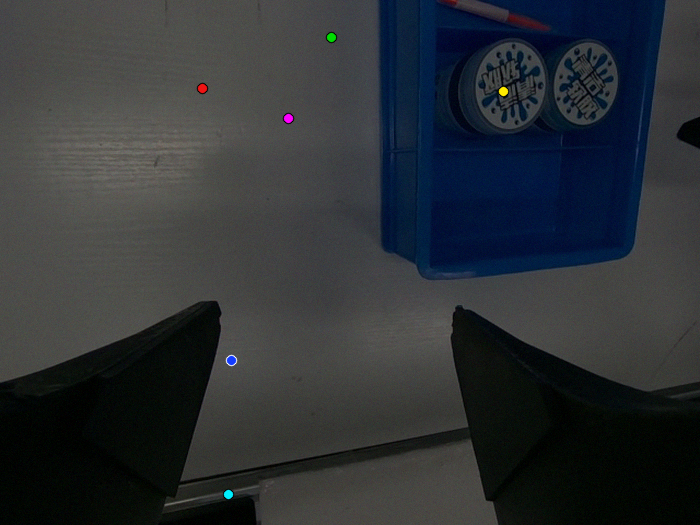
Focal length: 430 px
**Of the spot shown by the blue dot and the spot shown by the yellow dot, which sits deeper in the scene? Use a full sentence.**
Out of the spot shown by the blue dot and the spot shown by the yellow dot, the one further from the camera is the spot shown by the blue dot.

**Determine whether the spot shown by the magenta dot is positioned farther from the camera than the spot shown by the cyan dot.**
No

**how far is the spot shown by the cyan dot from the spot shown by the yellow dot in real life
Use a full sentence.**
The estimated distance from the spot shown by the cyan dot to the spot shown by the yellow dot is 404 mm.

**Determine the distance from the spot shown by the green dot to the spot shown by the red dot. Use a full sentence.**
From the spot shown by the green dot to the spot shown by the red dot it is 106 mm.

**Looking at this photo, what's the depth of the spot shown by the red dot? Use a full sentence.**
The spot shown by the red dot sits 312 mm from the camera.

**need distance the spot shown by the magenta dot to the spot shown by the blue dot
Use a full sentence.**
The real-world distance between the spot shown by the magenta dot and the spot shown by the blue dot is approximately 203 mm.

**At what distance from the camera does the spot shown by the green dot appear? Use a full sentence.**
The image puts the spot shown by the green dot at a depth of 331 mm.

